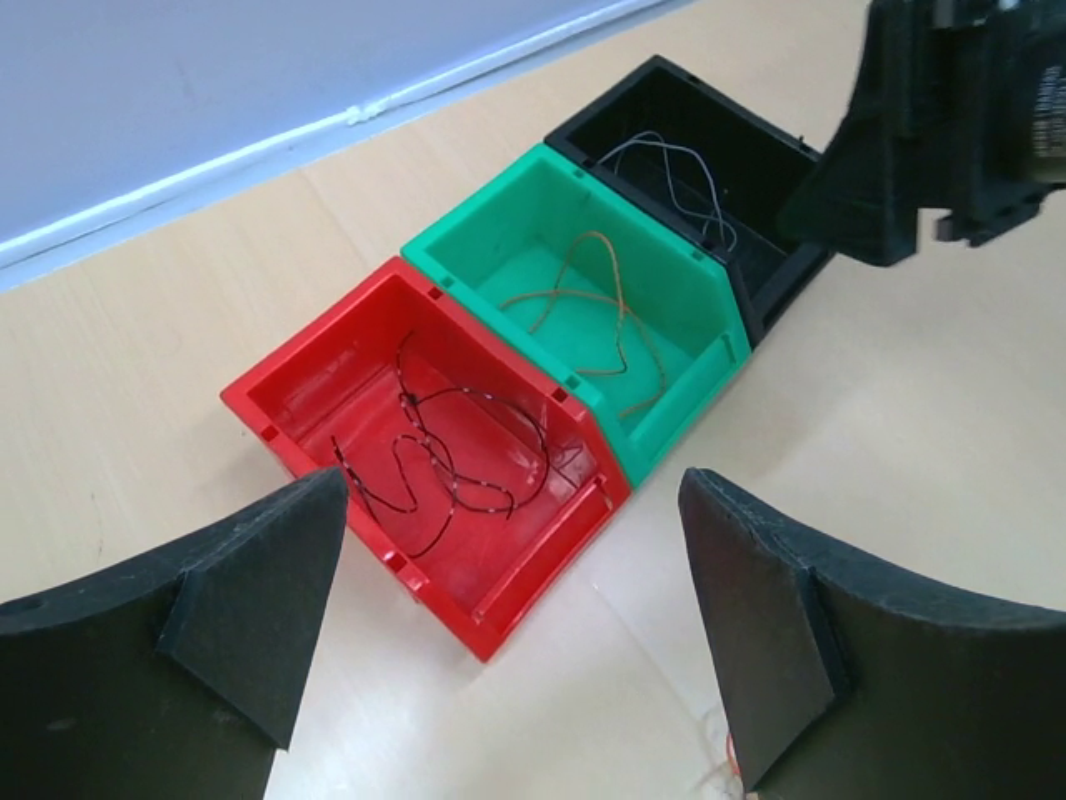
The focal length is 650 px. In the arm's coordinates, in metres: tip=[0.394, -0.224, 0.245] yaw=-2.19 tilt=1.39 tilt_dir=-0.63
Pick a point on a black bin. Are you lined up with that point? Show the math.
Black bin: at (757, 162)
Going straight down, the gripper lands at: (506, 629)
Gap right in the image ~ 0.164 m
Gap up in the image ~ 0.301 m
Image right, in the arm's axes = (cos(yaw), sin(yaw)) = (cos(-2.19), sin(-2.19)) = (-0.580, -0.814)
Image up, in the arm's axes = (-sin(yaw), cos(yaw)) = (0.814, -0.580)
Move = gap right * image right + gap up * image up = 0.164 * (-0.580, -0.814) + 0.301 * (0.814, -0.580) = (0.150, -0.308) m
Goal = tip + move = (0.394, -0.224) + (0.150, -0.308) = (0.544, -0.532) m
Distance to move = sqrt(0.150**2 + (-0.308)**2) = 0.343 m
Lined up (within 0.02 m)? 0.343 >= 0.02, so no
